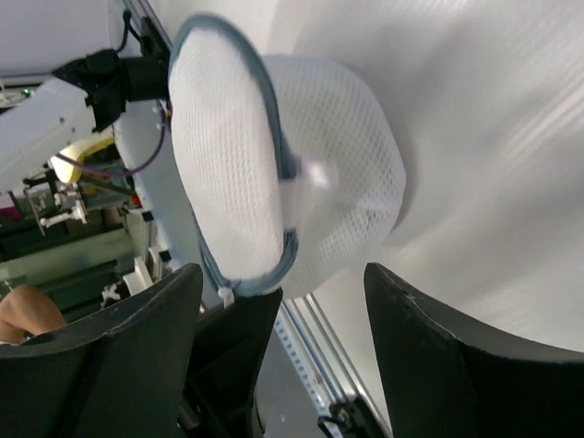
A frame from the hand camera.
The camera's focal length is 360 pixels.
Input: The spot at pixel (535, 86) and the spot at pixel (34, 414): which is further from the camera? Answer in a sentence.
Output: My answer is the spot at pixel (535, 86).
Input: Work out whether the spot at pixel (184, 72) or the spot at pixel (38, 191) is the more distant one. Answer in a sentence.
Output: My answer is the spot at pixel (38, 191).
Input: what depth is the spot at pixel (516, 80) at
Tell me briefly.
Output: Estimated at 171 mm.
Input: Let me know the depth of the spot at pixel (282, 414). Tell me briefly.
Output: Roughly 583 mm from the viewpoint.
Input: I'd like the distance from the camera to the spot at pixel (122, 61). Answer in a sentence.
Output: The depth is 487 mm.
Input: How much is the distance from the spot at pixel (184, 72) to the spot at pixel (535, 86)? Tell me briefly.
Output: About 165 mm.
